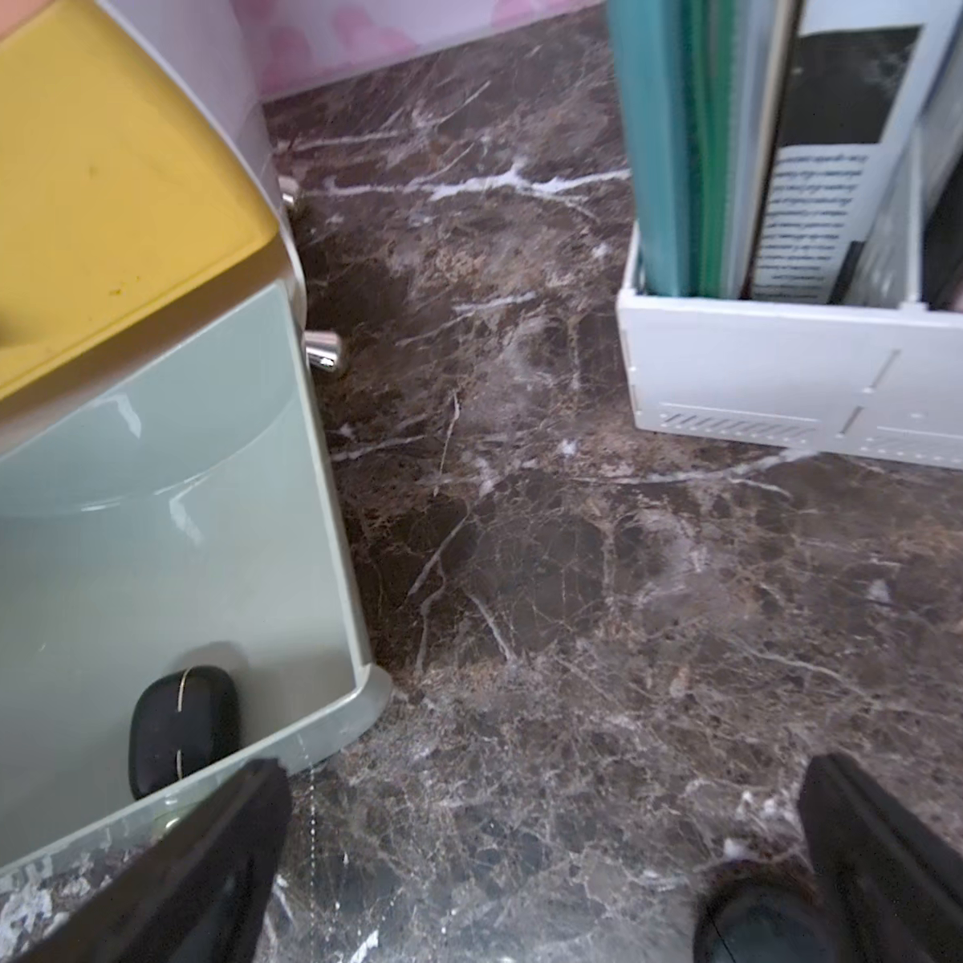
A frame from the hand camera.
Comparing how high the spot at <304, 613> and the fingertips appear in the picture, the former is higher.
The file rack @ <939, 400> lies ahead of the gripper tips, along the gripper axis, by 10.8 centimetres.
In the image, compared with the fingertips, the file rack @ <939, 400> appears higher.
